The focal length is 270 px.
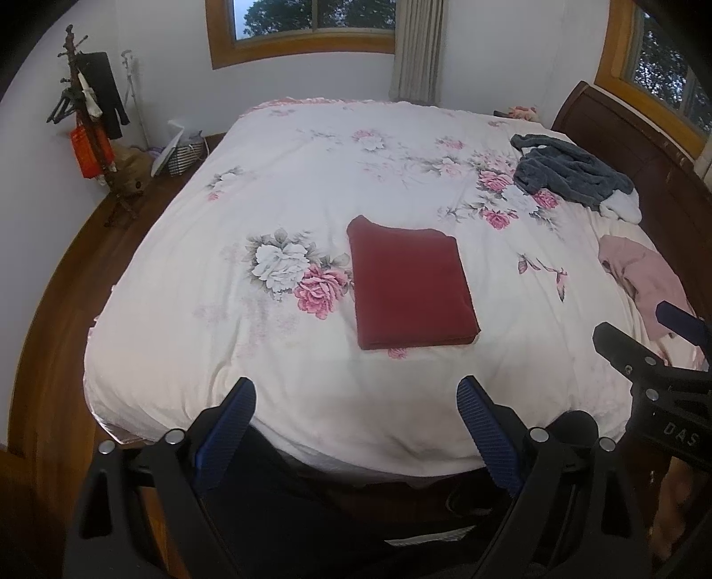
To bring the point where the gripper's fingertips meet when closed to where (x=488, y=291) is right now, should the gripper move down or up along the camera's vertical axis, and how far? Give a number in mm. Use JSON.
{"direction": "up", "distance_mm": 59}

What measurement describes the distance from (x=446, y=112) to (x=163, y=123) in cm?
234.1

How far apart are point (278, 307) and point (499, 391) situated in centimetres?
45.1

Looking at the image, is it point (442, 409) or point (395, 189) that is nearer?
point (442, 409)

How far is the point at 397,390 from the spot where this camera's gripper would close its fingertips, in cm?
33.8

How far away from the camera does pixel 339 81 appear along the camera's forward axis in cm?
149.3

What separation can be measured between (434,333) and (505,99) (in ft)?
7.047

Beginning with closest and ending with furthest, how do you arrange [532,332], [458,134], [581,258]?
[532,332], [581,258], [458,134]

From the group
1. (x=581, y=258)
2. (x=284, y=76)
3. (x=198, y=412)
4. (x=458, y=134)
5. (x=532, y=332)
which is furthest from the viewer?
(x=284, y=76)

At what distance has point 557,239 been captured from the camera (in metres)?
0.651

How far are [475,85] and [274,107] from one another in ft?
4.839

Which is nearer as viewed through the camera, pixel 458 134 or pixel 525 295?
pixel 525 295

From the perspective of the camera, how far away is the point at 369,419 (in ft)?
1.357

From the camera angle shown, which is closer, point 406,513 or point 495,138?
point 406,513

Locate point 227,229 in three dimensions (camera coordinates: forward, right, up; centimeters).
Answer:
(63.1, -33.3, 18.8)

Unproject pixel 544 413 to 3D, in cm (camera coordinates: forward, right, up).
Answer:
(41.0, 37.1, -21.9)

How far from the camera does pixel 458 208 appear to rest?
731mm

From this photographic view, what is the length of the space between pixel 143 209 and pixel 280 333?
1974 mm

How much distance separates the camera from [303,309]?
1.675 feet

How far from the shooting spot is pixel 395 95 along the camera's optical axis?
4.935 feet

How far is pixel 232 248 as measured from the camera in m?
0.593

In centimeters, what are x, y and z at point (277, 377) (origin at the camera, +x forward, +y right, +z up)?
(43.9, -13.5, -12.8)

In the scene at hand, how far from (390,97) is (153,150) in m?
2.107

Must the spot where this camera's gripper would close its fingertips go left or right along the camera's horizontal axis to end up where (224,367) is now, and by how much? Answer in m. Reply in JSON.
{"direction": "left", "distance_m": 0.238}

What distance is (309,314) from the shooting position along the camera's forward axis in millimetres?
506

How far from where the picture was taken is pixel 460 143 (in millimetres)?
982

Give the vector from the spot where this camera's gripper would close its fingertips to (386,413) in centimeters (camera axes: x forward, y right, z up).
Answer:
(28.9, 4.9, -14.8)
